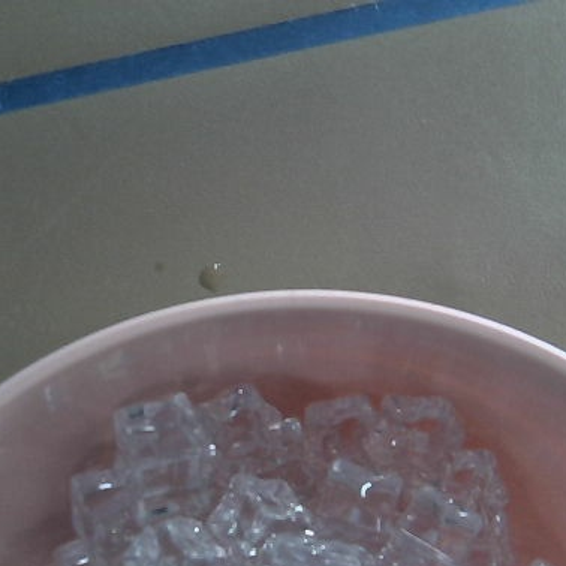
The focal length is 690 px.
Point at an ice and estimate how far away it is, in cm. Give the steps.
Pixel: (258, 509)
Endpoints: (211, 532), (292, 491)
Size in the image = √((292 − 211)² + (532 − 491)²) = 91 px
True size ≈ 2.4 cm
Distance = focal length × true size ÷ size in the image = 690 × 2.4 ÷ 91 = 18.2 cm
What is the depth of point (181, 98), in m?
0.228
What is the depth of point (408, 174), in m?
0.226
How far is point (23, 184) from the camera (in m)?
0.229
